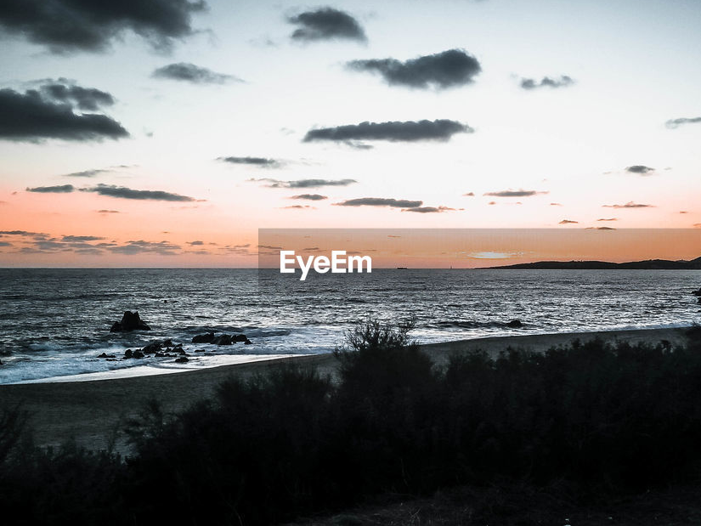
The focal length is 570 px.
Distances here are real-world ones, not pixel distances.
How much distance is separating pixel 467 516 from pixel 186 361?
868 inches

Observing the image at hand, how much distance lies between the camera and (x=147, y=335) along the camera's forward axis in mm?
37345

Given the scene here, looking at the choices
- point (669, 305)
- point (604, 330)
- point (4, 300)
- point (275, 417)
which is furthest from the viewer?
point (4, 300)

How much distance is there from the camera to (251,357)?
26.6 m

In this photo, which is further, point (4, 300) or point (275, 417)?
point (4, 300)

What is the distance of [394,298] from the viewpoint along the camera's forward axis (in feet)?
237

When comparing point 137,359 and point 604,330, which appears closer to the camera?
point 137,359

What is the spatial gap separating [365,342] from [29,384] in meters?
12.8

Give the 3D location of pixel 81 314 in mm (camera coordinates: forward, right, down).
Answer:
(50173, -21987, 4326)

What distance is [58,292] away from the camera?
266 ft

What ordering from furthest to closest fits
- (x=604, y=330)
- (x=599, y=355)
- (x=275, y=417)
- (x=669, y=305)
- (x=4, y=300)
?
(x=4, y=300) > (x=669, y=305) > (x=604, y=330) > (x=599, y=355) > (x=275, y=417)

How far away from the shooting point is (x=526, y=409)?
7246 mm

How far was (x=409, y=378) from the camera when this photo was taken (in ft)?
33.1

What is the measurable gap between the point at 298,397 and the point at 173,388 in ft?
35.0

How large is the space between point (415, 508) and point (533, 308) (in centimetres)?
5133

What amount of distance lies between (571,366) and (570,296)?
70.9 meters

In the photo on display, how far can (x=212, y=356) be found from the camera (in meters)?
27.7

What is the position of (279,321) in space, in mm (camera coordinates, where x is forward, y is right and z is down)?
(45130, -5331, 4587)

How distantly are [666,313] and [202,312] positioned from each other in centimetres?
4171

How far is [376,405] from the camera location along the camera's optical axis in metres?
7.71

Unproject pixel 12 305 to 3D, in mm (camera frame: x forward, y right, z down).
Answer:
(58569, -31801, 4090)

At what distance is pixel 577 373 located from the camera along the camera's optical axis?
326 inches

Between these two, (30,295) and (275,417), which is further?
(30,295)
